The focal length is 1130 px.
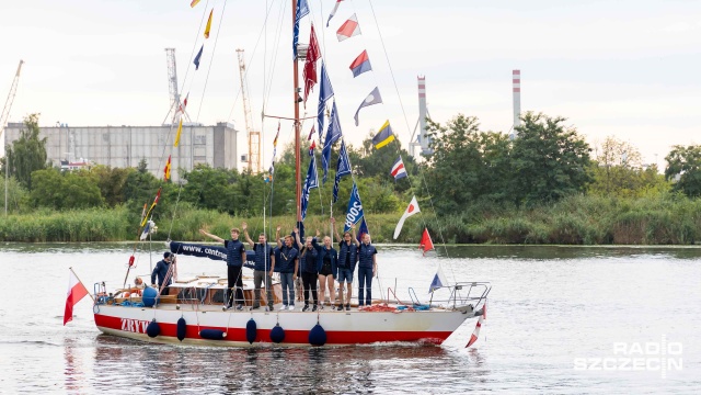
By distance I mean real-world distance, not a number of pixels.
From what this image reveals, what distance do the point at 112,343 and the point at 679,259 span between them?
43.9m

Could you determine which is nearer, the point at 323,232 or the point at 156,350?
the point at 156,350

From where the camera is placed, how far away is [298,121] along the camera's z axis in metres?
33.4

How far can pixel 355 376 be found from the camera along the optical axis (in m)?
29.1

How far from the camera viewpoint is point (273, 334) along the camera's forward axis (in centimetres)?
3183

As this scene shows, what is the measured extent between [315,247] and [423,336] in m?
4.01

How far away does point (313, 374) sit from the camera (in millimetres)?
29312

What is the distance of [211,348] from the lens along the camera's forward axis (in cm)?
3325

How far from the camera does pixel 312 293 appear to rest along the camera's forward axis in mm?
32469

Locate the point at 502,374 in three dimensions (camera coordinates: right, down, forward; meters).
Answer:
(4.06, 4.73, 30.11)

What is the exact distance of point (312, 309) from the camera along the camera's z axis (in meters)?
32.1

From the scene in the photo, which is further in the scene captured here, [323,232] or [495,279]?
[323,232]

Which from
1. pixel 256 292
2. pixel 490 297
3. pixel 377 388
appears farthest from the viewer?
pixel 490 297

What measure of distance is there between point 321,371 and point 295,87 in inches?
346

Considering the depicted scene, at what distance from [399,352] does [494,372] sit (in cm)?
307

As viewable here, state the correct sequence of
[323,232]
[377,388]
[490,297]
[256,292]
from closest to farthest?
[377,388] → [256,292] → [490,297] → [323,232]

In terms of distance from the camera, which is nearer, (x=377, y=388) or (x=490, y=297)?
(x=377, y=388)

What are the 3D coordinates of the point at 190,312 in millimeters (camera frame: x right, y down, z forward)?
(-4712, 3361, 33062)

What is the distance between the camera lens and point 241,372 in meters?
29.8

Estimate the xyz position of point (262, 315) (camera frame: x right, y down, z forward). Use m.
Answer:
(-2.51, 3.35, 32.06)

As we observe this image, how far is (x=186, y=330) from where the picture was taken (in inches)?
1303

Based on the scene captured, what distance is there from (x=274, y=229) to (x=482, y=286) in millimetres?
28127

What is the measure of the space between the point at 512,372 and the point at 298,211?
772 cm
